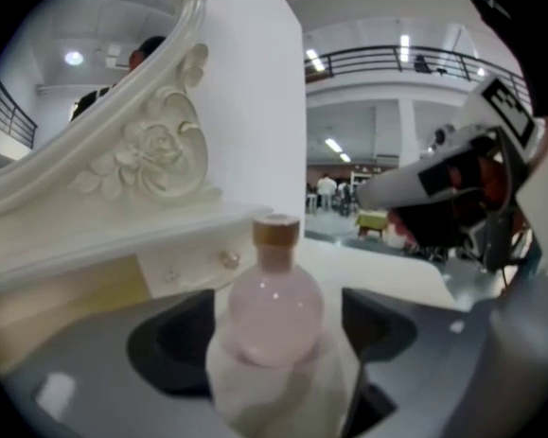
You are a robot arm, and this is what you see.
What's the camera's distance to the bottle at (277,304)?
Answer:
I'd estimate 7.6 centimeters.
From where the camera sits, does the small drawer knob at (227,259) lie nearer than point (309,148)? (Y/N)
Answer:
Y
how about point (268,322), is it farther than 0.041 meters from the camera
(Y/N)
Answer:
Y
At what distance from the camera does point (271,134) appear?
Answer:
It's about 41.7 centimeters away.
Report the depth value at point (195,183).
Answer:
Depth: 22.5 centimeters.
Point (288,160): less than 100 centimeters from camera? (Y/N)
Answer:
Y
